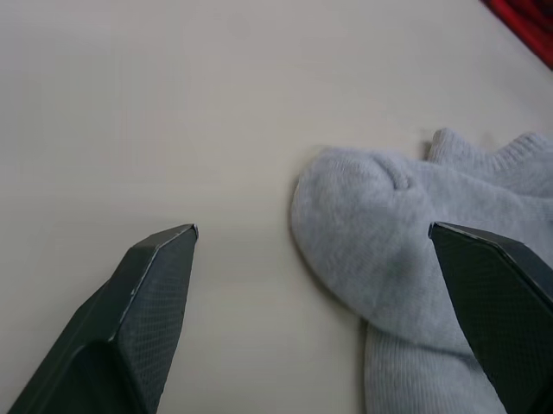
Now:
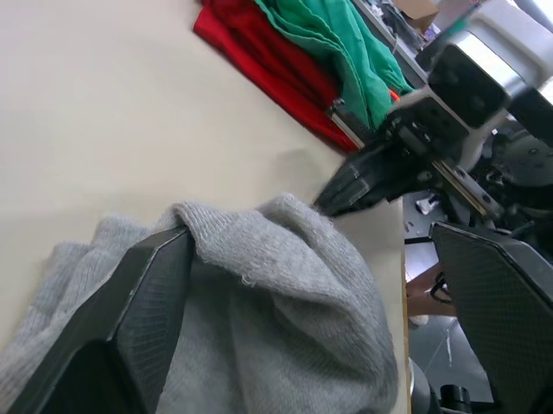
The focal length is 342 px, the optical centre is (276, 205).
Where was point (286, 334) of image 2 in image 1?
out of view
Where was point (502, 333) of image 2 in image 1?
on the gripper
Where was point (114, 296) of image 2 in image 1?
on the gripper
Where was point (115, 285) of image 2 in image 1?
on the gripper
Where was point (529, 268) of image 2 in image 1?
on the gripper
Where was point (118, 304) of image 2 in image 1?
on the gripper
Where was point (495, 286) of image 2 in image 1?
on the gripper
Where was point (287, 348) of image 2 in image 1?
out of view
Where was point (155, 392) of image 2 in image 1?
on the gripper
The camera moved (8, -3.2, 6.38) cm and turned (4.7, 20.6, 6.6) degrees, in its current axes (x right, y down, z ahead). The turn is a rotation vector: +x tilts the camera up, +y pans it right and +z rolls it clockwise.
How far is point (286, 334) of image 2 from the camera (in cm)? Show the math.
Same point in image 1: out of view, so can't triangulate
Depth ≈ 9.7 cm
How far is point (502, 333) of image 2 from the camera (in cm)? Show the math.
Same point in image 1: it moves with the camera, so can't triangulate
Depth ≈ 6.8 cm
